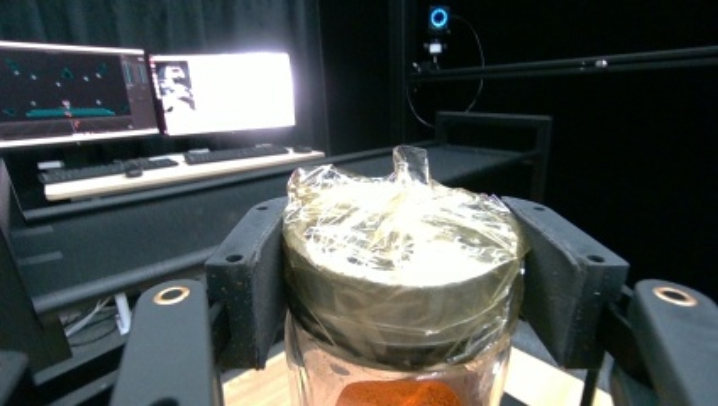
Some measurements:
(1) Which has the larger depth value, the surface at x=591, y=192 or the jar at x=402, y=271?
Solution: the surface at x=591, y=192
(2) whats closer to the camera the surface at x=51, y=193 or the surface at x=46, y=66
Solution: the surface at x=51, y=193
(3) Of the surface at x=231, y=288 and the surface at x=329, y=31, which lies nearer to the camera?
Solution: the surface at x=231, y=288
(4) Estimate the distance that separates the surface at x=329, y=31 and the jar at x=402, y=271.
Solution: 128.4 centimetres
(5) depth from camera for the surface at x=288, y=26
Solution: 208.6 centimetres
